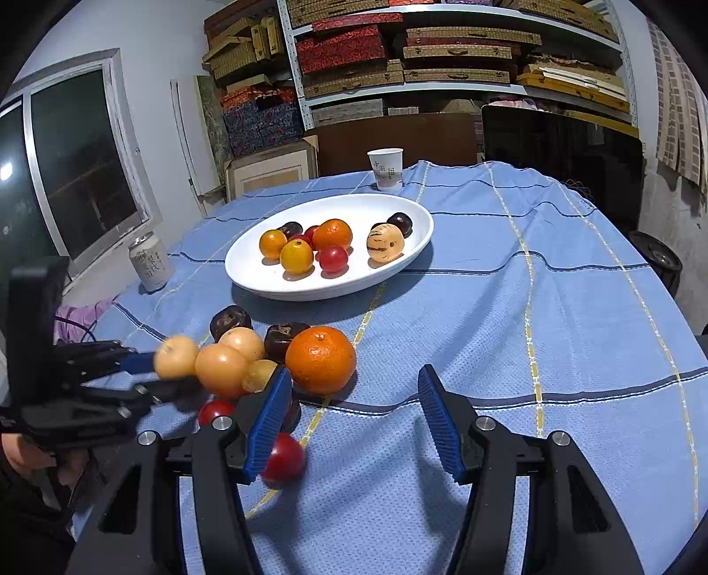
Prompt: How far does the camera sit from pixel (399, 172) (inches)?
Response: ~19.8 inches

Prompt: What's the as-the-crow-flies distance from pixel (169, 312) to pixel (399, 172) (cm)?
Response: ~47.9 centimeters

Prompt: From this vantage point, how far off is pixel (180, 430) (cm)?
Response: ~16.6 centimeters

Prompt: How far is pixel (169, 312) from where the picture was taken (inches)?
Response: ~11.9 inches

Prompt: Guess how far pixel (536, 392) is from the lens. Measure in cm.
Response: ~14.7 centimeters

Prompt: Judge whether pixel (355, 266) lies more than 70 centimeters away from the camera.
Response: no

